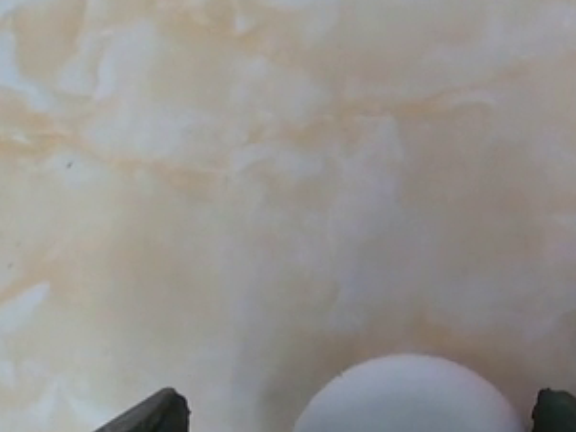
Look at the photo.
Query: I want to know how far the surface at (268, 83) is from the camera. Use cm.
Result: 18.0
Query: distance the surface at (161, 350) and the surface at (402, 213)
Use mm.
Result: 63
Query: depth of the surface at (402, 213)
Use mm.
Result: 162
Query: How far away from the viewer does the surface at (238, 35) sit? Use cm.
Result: 18.6
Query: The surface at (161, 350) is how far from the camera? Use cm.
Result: 17.3
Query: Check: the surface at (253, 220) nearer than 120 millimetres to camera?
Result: no
